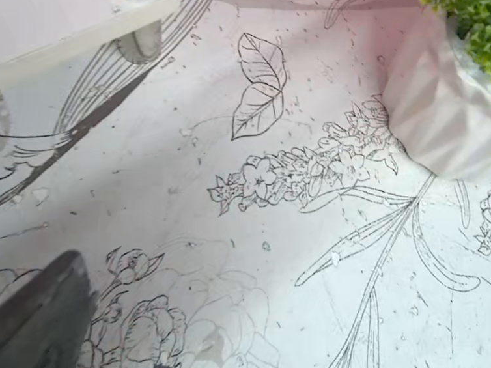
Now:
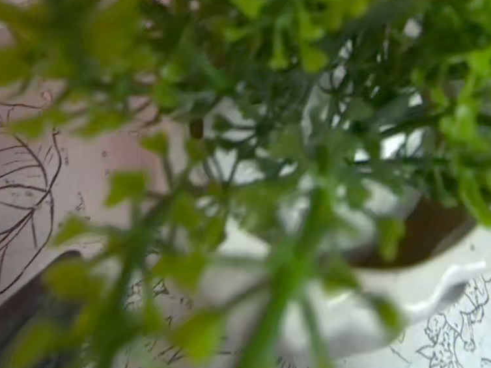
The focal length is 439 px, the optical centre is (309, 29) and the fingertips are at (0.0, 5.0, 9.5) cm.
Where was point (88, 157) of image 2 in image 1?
[300, 80]
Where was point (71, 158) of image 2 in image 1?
[292, 77]
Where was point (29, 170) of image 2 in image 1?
[271, 77]
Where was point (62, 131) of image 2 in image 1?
[289, 62]
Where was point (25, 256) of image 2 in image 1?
[270, 120]
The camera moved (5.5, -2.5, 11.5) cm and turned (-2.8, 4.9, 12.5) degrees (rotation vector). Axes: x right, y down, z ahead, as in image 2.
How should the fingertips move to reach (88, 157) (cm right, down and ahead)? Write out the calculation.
Same point in image 1: (300, 80)
Lens distortion: small
With the camera's turn undone = (300, 80) rotated by (2.8, -4.9, -12.5) degrees = (272, 64)
Shift in x = 272 − 88 = 184 px
Pixels from centre = 272 − 309 = -37 px
Depth = (focal length × move right − pixels from centre × move ahead) / shift = (439 × 5.5 − (-37) × 11.5) / 184 = (2414.5 − (-425.5)) / 184 = 2840 / 184 = 15.4 cm
Right of the camera ≈ -7.7 cm
Down from the camera ≈ 4.2 cm
Offset = (right, down, depth) − fingertips = (-7.7, 4.2, 15.4) − (0.0, 5.0, 9.5) = (-7.7, -0.8, 5.9) cm
Between the fingers? no
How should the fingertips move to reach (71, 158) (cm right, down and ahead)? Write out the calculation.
Same point in image 1: (292, 77)
Lens distortion: small
With the camera's turn undone = (292, 77) rotated by (2.8, -4.9, -12.5) degrees = (263, 62)
Shift in x = 263 − 71 = 192 px
Pixels from centre = 263 − 309 = -46 px
Depth = (focal length × move right − pixels from centre × move ahead) / shift = (439 × 5.5 − (-46) × 11.5) / 192 = (2414.5 − (-529)) / 192 = 2943.5 / 192 = 15.3 cm
Right of the camera ≈ -8.3 cm
Down from the camera ≈ 4.2 cm
Offset = (right, down, depth) − fingertips = (-8.3, 4.2, 15.3) − (0.0, 5.0, 9.5) = (-8.3, -0.8, 5.8) cm
Between the fingers? no
